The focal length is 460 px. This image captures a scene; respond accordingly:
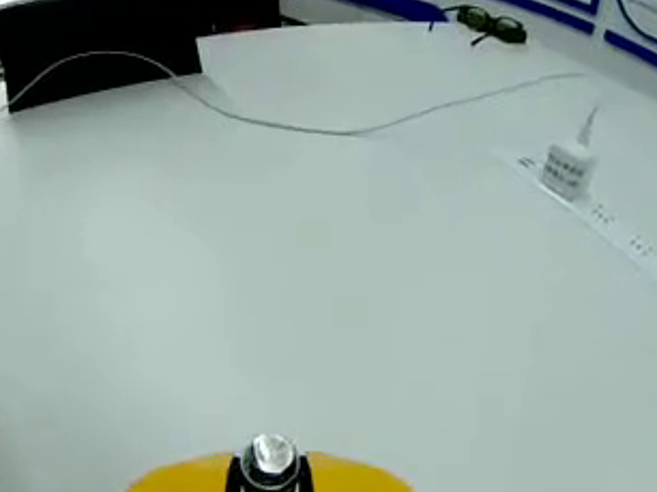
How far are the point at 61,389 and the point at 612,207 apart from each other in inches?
16.16

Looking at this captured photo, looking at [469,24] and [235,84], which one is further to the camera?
[469,24]

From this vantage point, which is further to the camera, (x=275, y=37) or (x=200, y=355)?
(x=275, y=37)

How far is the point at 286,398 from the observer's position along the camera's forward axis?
0.18m

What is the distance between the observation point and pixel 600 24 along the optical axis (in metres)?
1.64

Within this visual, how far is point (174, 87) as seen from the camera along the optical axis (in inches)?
17.34

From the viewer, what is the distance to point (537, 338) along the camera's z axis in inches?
8.56

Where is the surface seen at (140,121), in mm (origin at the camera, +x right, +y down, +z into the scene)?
(-167, -113, 371)

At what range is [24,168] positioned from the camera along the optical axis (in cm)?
30.1

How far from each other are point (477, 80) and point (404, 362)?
1.526 feet

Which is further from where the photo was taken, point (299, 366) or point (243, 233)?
point (243, 233)

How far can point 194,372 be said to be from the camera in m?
0.18

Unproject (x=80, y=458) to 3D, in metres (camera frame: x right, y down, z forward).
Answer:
(-0.094, 0.084, 0.143)

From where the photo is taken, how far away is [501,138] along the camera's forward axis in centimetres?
40.4

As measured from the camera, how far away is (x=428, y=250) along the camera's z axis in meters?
0.26

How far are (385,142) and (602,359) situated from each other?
0.24 metres

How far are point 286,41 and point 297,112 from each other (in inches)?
10.33

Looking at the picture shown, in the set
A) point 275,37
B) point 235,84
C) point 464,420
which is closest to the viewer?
point 464,420

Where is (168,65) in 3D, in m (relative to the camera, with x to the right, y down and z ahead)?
(-0.176, -0.205, 0.458)

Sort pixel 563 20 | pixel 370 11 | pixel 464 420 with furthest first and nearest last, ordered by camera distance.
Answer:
pixel 370 11 > pixel 563 20 > pixel 464 420

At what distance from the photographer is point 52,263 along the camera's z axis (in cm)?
22.4

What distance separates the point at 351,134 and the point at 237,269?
0.19 metres

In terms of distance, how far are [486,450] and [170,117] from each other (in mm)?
358
